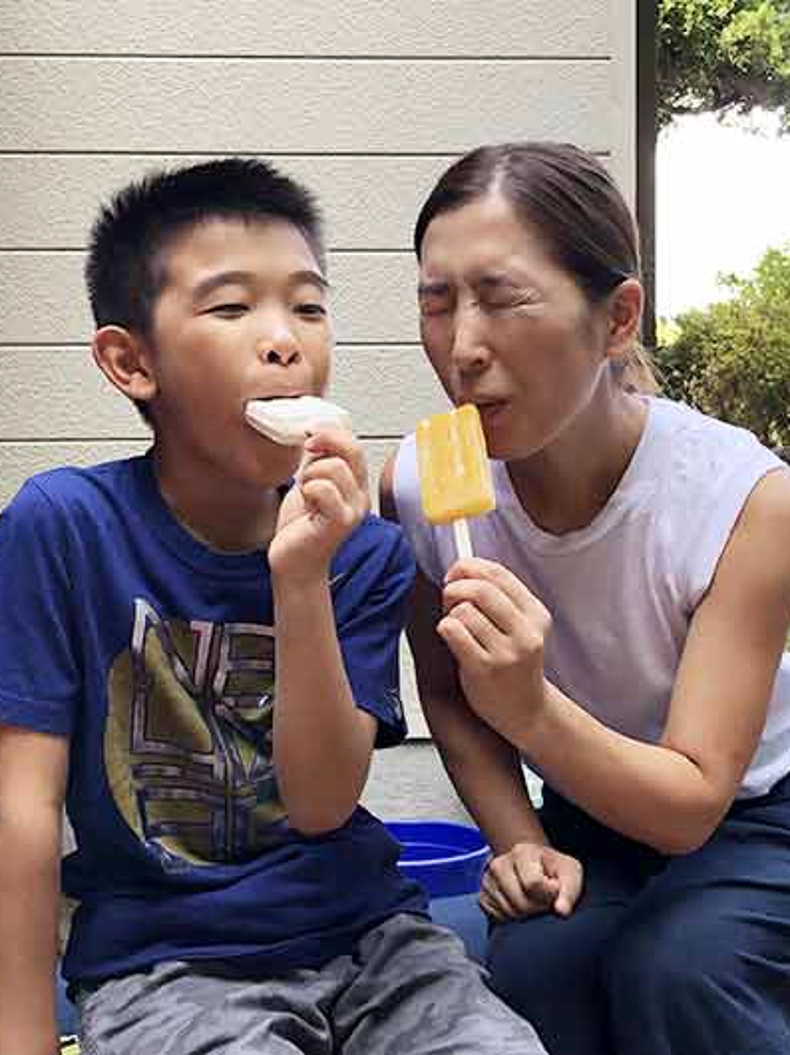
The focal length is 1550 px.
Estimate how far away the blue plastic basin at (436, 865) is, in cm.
239.5
